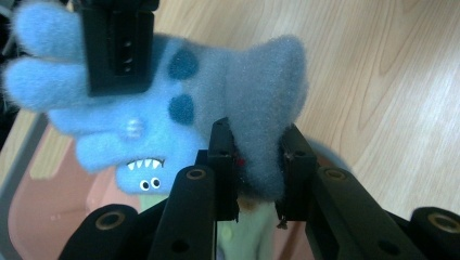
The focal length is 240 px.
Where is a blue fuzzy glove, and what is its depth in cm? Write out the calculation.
Pixel: (141, 132)
Endpoints: (5, 85), (286, 126)
Apparent span = √((286 − 5)² + (126 − 85)²) = 284 px
Actual span ≈ 10.7 cm
Distance = focal length × actual span / apparent span = 240 × 10.7 / 284 = 9.0 cm
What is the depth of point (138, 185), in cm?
10.1
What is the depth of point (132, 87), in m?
0.095
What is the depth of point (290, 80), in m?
0.080
